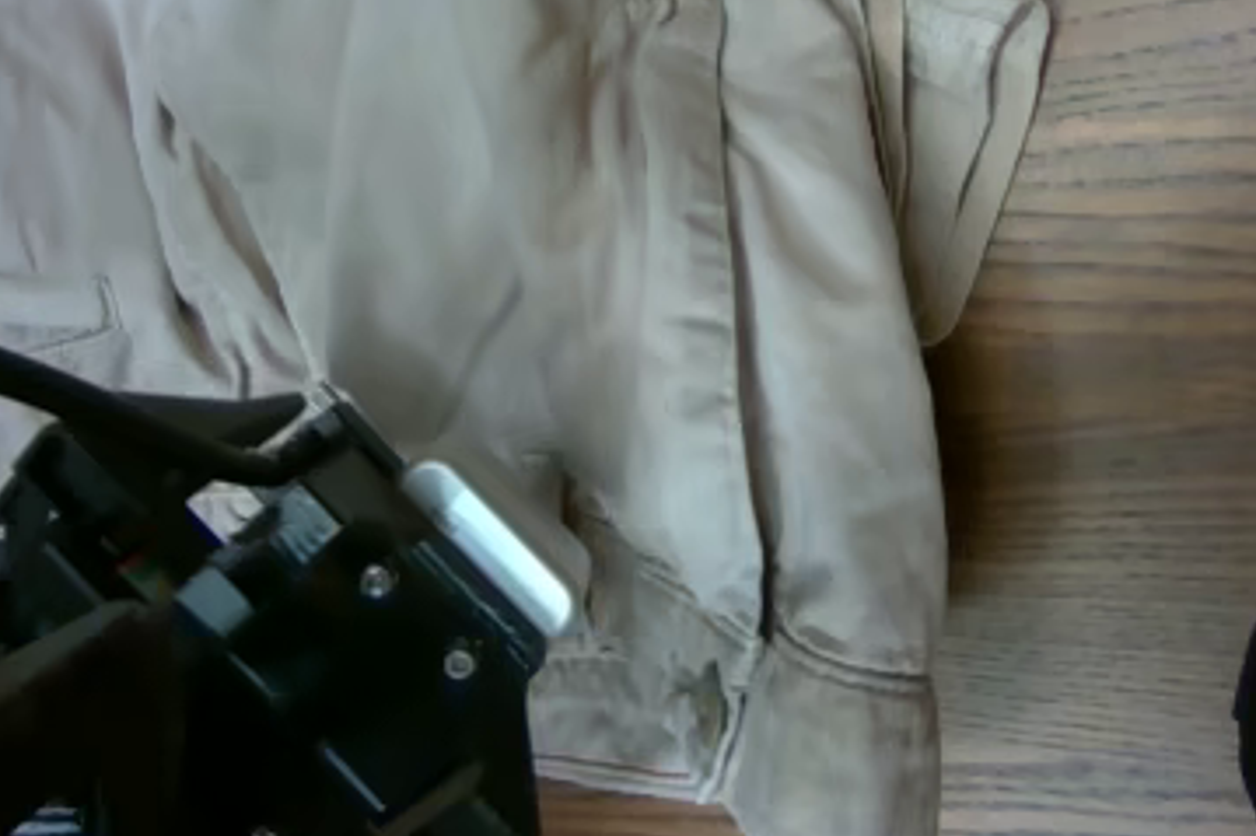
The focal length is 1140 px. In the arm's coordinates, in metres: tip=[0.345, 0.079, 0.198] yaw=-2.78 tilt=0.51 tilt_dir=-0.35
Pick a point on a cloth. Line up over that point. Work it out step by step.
Cloth: pixel (481, 103)
Where the gripper would land: (1036, 314)
Gap right in the picture ~ -0.143 m
Gap up in the picture ~ 0.053 m
Picture right, in the arm's axes = (cos(yaw), sin(yaw)) = (cos(-2.78), sin(-2.78)) = (-0.935, -0.354)
Picture up, in the arm's axes = (-sin(yaw), cos(yaw)) = (0.354, -0.935)
Move = gap right * picture right + gap up * picture up = -0.143 * (-0.935, -0.354) + 0.053 * (0.354, -0.935) = (0.152, 0.001) m
Target = tip + move = (0.345, 0.079) + (0.152, 0.001) = (0.497, 0.080) m
Distance to move = sqrt(0.152**2 + 0.001**2) = 0.152 m
Already lined up (within 0.02 m)? 0.152 >= 0.02, so no
